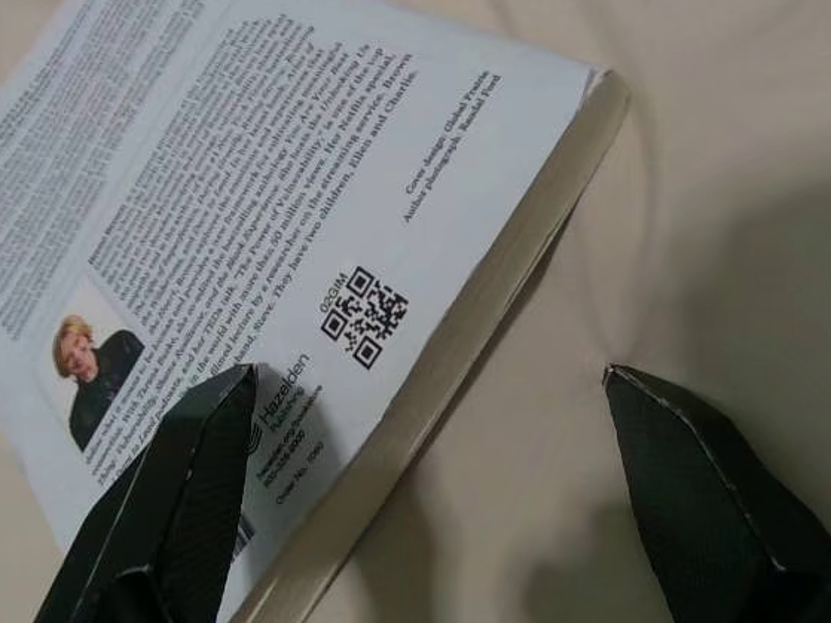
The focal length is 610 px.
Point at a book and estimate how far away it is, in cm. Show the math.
Pixel: (241, 158)
Edges: (40, 505), (379, 2)
Size in pixels = sqrt((379 - 40)^2 + (505 - 2)^2) = 607 px
Real size ≈ 13.0 cm
Depth = focal length * real size / size in pixels = 610 * 13.0 / 607 = 13.1 cm
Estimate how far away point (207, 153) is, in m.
0.139
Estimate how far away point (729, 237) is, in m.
0.101
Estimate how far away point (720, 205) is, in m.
0.103
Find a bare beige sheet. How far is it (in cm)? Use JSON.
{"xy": [703, 269], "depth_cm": 10.3}
